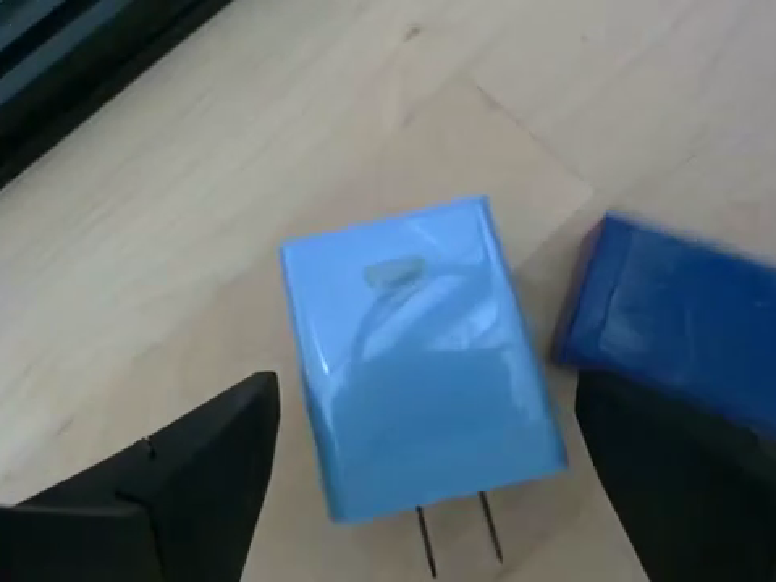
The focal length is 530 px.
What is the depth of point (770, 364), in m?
0.101
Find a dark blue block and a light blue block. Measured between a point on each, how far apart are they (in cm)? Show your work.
Dark blue block: pixel (749, 338), depth ≈ 10.2 cm
Light blue block: pixel (435, 430), depth ≈ 9.2 cm
Gap across the image ≈ 6.5 cm
Depth gap = 10.2 - 9.2 = 1.0 cm
Straight-line distance = √(gap across the image² + depth gap²) = √(6.5² + 1.0²) = 6.6 cm
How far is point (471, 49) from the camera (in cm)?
13.6
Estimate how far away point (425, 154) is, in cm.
13.1
